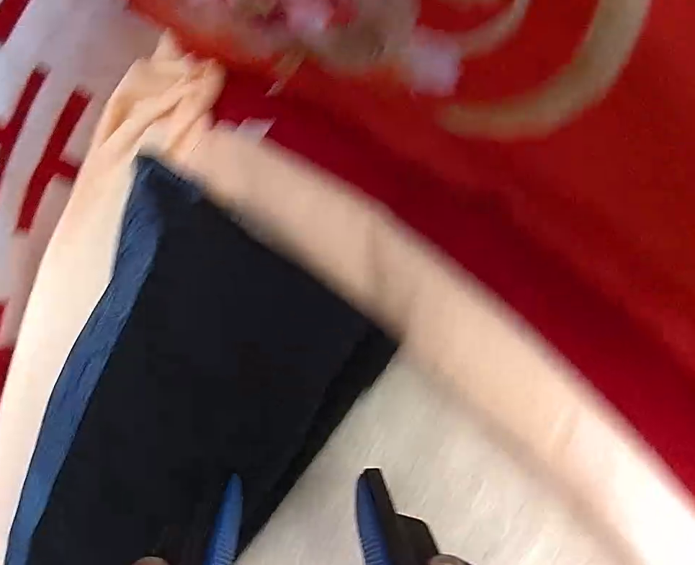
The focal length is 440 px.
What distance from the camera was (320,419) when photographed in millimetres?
153

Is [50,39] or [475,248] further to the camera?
[50,39]

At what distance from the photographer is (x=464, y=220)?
5.69 inches

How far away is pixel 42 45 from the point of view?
7.88 inches

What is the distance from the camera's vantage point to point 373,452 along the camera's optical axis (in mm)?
147

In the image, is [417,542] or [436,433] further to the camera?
[436,433]

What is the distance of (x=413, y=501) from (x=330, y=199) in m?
0.117

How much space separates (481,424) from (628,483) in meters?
0.052

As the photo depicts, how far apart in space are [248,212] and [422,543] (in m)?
0.159

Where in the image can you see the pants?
(191, 341)

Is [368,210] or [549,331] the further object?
[368,210]

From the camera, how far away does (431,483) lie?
13.4 cm

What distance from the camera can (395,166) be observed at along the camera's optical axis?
0.163m

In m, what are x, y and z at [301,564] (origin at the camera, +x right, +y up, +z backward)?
(-0.016, -0.110, -0.148)

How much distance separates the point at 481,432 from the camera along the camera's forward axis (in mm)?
130

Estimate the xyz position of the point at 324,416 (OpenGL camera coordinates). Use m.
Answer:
(-0.008, -0.048, -0.153)

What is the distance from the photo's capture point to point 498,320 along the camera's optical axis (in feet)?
0.433

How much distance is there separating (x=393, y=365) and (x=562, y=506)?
75mm
